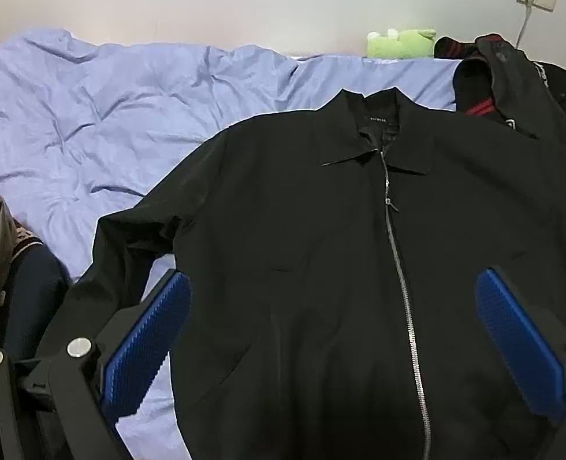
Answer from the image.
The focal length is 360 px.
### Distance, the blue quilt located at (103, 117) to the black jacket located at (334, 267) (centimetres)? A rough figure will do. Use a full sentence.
The 3D distance between the blue quilt located at (103, 117) and the black jacket located at (334, 267) comes to 51 centimetres.

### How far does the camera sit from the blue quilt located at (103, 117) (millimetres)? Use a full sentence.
From where the picture was taken, the blue quilt located at (103, 117) is about 594 millimetres away.

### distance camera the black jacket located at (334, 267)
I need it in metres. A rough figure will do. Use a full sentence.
The camera sees the black jacket located at (334, 267) at a depth of 0.39 metres.

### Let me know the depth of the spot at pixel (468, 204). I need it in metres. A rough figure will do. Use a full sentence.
The spot at pixel (468, 204) appears at a camera distance of 0.47 metres.

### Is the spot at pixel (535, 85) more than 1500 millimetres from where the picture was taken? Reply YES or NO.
NO

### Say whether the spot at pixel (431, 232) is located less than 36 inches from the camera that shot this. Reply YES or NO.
YES

